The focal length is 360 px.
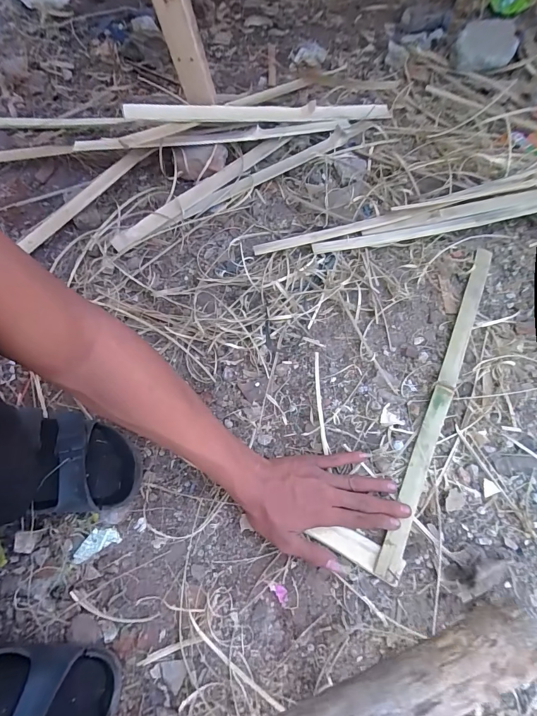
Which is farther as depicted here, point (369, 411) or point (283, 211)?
point (283, 211)

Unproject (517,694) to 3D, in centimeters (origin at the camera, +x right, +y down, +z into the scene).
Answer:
(23.1, 31.3, 33.1)

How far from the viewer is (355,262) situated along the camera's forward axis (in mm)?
561

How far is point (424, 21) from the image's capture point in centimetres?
89.2

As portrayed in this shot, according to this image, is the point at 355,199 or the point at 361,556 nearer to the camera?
the point at 361,556

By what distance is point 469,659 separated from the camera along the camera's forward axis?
0.766 ft

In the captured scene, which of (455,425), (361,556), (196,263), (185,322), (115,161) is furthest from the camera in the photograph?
(115,161)

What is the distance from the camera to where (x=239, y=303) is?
516mm

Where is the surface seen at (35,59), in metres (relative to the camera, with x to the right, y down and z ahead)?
(-0.511, -0.655, 0.780)

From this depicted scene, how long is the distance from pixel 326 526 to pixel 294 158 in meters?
0.608

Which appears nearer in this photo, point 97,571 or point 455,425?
point 97,571

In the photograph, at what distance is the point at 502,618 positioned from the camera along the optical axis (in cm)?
24.2

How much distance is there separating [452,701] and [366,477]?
206 millimetres

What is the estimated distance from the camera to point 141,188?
683 mm

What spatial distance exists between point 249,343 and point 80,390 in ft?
0.861

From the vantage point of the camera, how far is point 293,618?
370 millimetres

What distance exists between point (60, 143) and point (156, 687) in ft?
2.754

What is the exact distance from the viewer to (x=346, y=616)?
366mm

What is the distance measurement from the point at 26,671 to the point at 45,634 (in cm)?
4.4

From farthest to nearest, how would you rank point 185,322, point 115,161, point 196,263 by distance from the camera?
point 115,161, point 196,263, point 185,322

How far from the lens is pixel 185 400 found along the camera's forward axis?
1.025 feet

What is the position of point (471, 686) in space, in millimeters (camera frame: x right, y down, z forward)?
(130, 210, 228)

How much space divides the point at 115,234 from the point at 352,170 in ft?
1.416
